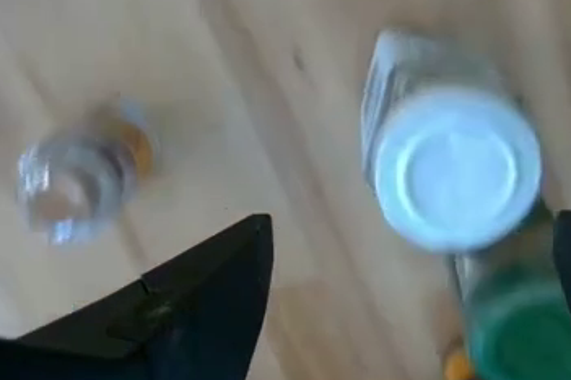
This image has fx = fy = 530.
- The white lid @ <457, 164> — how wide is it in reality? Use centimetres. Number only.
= 4.6
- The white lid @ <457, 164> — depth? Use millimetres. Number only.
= 145
